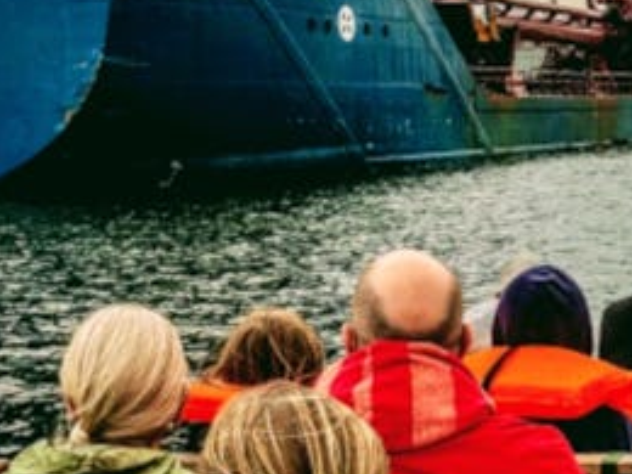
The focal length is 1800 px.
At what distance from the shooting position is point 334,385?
2.63m

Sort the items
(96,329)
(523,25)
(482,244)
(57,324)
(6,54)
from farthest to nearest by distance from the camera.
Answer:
(523,25)
(6,54)
(482,244)
(57,324)
(96,329)

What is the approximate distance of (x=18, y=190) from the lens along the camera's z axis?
78.9ft

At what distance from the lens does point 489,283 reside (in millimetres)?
15650

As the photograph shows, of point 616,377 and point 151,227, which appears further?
point 151,227

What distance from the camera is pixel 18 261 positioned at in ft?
56.6

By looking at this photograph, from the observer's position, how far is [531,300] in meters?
3.48

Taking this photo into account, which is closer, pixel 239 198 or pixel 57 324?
pixel 57 324

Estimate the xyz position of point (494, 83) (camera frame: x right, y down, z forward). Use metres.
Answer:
(3.96, -3.40, 39.75)

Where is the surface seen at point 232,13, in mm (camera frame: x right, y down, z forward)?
(-1149, -3104, 25158)

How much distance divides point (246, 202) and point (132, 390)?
20433mm

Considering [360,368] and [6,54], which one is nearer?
[360,368]

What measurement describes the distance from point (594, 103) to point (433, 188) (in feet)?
56.2

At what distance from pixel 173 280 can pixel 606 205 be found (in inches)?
379

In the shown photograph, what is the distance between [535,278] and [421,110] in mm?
29190

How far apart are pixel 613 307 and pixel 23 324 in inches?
366

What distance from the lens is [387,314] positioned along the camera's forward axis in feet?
9.98

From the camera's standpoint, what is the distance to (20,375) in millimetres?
11161

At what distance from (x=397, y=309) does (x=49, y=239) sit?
1644 centimetres

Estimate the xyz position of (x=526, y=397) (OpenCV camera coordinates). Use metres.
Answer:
(0.39, 0.30, 3.34)

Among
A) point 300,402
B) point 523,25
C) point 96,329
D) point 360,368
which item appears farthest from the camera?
point 523,25

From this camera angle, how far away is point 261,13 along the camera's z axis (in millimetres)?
25909

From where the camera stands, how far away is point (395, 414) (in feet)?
8.57
